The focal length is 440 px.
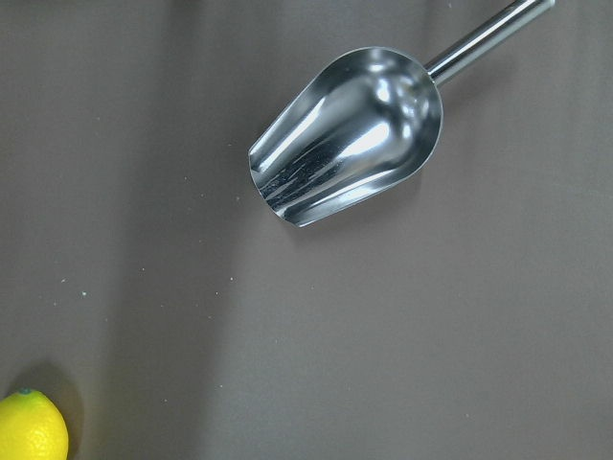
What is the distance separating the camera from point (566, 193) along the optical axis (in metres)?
0.352

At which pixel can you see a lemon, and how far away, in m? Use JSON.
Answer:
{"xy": [29, 425], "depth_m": 0.313}

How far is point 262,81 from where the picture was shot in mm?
349

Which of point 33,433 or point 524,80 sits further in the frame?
point 524,80

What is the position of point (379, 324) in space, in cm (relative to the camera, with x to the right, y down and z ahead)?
(5.8, 7.7, 35.4)

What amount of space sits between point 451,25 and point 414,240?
17.2 cm

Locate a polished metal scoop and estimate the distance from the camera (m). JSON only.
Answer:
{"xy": [354, 134], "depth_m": 0.325}

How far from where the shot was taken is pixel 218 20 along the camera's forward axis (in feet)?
1.142

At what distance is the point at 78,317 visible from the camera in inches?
13.90

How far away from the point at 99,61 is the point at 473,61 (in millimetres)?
283

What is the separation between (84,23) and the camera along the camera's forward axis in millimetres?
347

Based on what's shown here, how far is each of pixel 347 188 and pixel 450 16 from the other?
0.530 feet

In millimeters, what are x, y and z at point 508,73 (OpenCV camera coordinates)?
(158, -123, 350)

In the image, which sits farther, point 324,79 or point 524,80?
point 524,80

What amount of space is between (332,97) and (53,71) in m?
0.223

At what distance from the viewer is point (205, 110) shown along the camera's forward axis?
1.147 feet

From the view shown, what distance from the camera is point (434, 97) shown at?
1.014 feet

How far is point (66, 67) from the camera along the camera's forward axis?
1.142 ft

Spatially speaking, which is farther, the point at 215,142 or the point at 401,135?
the point at 215,142
